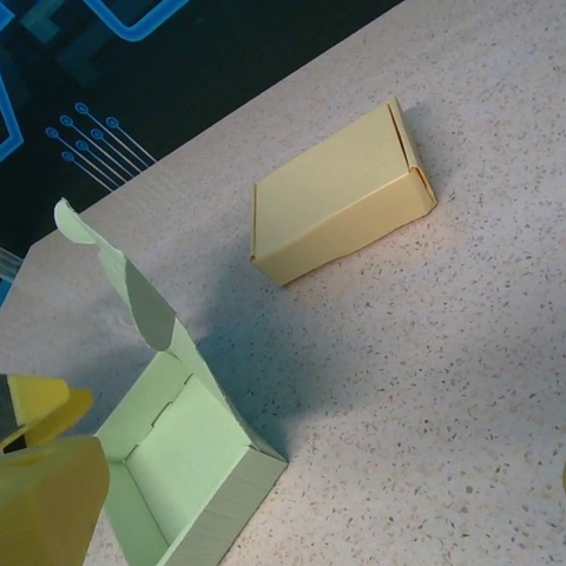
Operator: hand left of the green box at (178,454)? Write 1 for yes and 0 for no.
Robot: 0
Operator: Would the fingertips end up beyond the green box at (178,454) if the gripper moved forward exactly 80mm? Write 1 for yes and 0 for no.
Robot: 0
Operator: Moving the yellow box at (337,195) toward the green box at (178,454): is that a move to the left or to the right in this view?
Robot: left
Operator: vertically in the picture, does the green box at (178,454) go down or up to reach the yellow box at (337,195)?
Robot: up
Operator: Does a forward translation of 160mm leave the gripper's fingertips short of the point level with the yellow box at (337,195)? Write 1 for yes and 0 for no.
Robot: 1
